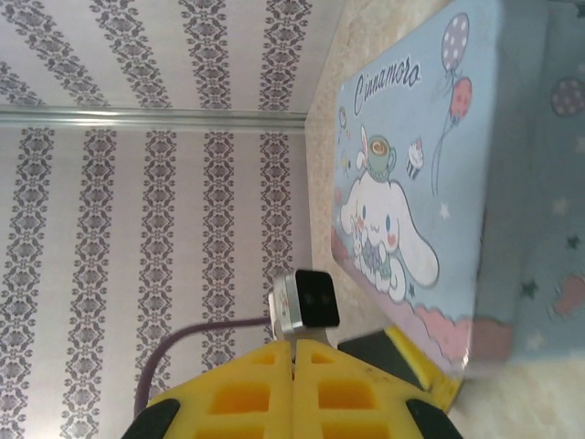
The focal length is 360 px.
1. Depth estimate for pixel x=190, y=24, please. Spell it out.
Fifty-eight centimetres
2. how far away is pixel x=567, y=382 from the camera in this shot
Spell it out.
Sixteen centimetres
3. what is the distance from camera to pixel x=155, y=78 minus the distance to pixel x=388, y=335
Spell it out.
Fifty-three centimetres
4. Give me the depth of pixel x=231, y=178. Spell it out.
Eighty-five centimetres
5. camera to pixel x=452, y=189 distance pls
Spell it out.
Twelve centimetres
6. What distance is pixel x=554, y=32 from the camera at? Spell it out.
Eleven centimetres
